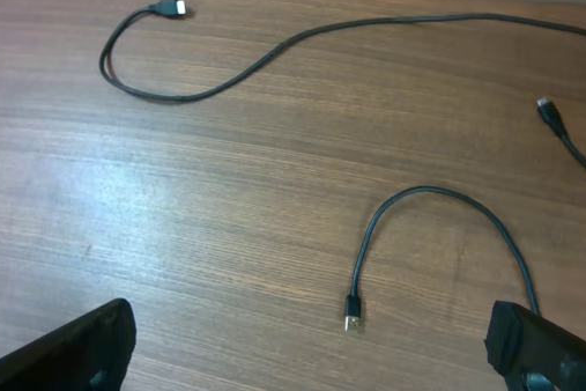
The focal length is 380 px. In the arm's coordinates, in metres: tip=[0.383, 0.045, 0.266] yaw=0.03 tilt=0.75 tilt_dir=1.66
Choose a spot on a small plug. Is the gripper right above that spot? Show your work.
Small plug: at (351, 299)
Spot straight below the gripper: (331, 309)
Gap right in the picture ≈ 0.019 m
Gap up in the picture ≈ 0.009 m
Picture right, in the arm's axes = (cos(yaw), sin(yaw)) = (cos(0.03), sin(0.03)) = (1.000, 0.030)
Picture up, in the arm's axes = (-sin(yaw), cos(yaw)) = (-0.030, 1.000)
Move = gap right × picture right + gap up × picture up = 0.019 × (1.000, 0.030) + 0.009 × (-0.030, 1.000) = (0.019, 0.010) m
New position = tip + move = (0.383, 0.045) + (0.019, 0.010) = (0.402, 0.055) m
Length of the move = √(0.019² + 0.010²) = 0.021 m
Lined up (within 0.02 m)? 0.021 ≥ 0.02, so no
